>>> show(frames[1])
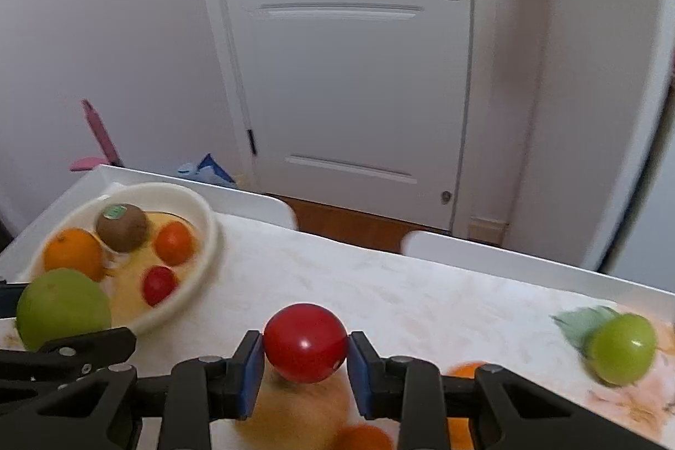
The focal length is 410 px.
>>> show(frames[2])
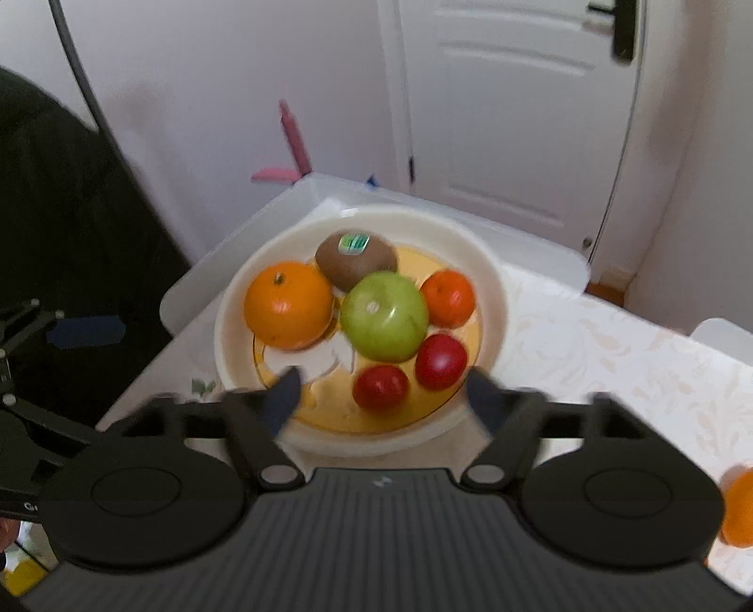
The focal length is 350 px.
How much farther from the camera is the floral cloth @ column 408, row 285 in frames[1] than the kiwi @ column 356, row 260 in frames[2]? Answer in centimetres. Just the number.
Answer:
8.7
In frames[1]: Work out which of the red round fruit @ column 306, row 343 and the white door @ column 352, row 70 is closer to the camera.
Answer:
red round fruit
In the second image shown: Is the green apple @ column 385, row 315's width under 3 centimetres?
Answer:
No
